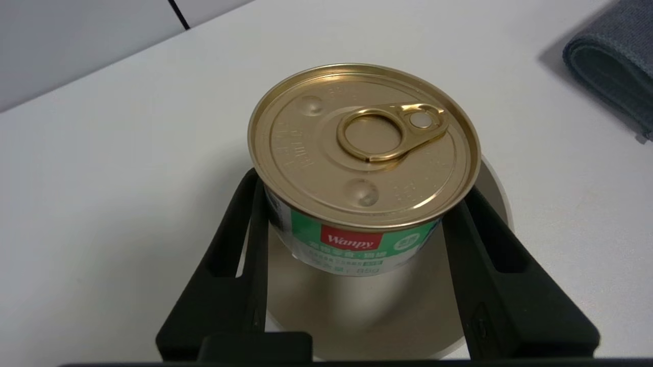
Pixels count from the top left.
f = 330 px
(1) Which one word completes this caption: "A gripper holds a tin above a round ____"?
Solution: Plate
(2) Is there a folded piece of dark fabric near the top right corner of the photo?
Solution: Yes, a folded piece of dark fabric is there.
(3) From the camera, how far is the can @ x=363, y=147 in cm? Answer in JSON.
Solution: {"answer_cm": 10.3}
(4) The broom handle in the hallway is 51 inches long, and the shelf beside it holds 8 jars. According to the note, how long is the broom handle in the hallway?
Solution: The broom handle is 51 inches long.
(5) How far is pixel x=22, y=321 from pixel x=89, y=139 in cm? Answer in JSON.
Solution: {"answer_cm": 13.1}
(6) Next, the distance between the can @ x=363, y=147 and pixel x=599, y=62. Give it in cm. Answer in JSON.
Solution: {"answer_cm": 21.9}
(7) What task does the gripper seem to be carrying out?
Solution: Picking up or placing a can
